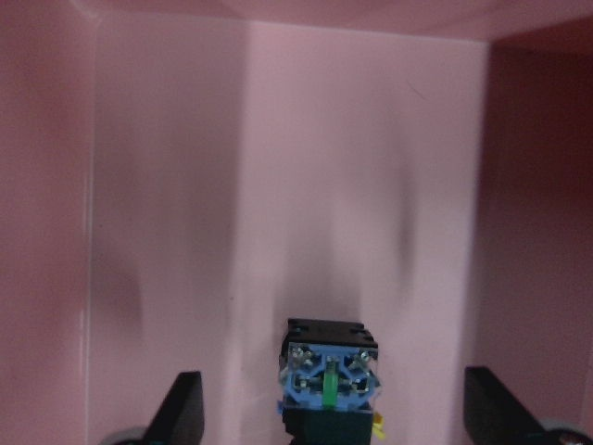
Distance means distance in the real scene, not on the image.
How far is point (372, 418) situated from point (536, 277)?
95 mm

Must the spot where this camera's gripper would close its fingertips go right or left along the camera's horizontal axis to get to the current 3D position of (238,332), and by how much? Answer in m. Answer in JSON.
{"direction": "left", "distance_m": 0.037}

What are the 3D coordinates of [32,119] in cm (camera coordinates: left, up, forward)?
(8.6, 3.4, 13.9)

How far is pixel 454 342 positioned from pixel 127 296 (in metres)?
0.14

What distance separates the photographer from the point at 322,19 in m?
0.17

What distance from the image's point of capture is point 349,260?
0.18 m

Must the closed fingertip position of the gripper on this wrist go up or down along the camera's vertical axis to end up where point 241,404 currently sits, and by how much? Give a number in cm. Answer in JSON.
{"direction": "down", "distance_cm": 2.0}

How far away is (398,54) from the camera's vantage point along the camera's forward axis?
174mm

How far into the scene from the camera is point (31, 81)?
0.14 metres

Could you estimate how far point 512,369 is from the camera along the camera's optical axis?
18.9cm

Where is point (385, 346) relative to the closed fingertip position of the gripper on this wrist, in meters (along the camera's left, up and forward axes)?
(-0.026, 0.005, 0.025)

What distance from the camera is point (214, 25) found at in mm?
169

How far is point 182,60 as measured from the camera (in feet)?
0.56

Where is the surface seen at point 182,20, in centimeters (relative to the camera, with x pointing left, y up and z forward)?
(4.5, 8.0, 16.9)

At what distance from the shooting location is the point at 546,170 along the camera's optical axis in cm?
18.1

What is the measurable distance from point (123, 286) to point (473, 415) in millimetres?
139

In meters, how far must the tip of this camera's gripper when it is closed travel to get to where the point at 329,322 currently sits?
0.03

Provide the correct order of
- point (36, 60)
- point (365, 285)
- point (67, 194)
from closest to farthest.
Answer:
point (36, 60)
point (67, 194)
point (365, 285)

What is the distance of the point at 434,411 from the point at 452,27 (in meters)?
0.16

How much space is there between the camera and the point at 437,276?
183 millimetres

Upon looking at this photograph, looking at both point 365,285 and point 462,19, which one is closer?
point 462,19

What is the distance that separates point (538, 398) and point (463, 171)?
0.11 m

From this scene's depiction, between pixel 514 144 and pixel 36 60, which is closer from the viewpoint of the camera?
pixel 36 60

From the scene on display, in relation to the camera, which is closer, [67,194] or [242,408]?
[67,194]

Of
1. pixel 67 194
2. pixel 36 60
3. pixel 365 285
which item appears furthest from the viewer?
pixel 365 285

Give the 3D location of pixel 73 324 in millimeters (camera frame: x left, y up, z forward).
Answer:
(90, -40, 172)

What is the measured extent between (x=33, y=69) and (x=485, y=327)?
198 mm
